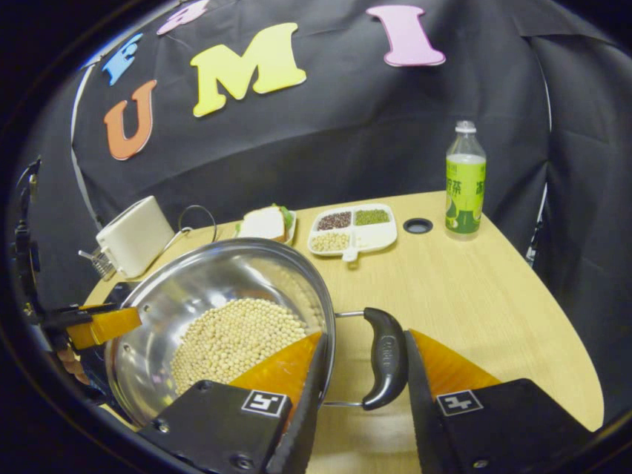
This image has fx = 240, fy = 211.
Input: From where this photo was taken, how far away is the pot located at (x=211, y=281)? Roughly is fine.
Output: About 10 in.
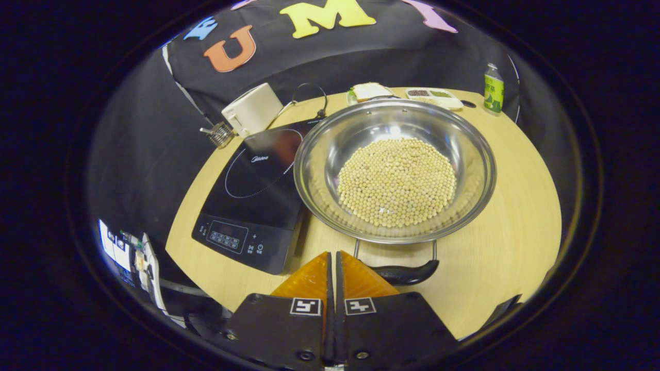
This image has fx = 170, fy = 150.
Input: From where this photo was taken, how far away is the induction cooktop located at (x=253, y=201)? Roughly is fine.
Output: About 10 in.
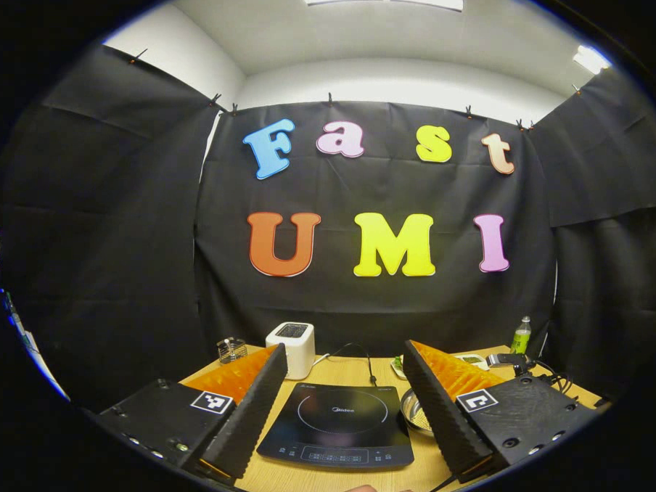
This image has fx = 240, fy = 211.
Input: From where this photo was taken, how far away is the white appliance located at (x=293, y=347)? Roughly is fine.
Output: About 23 in.
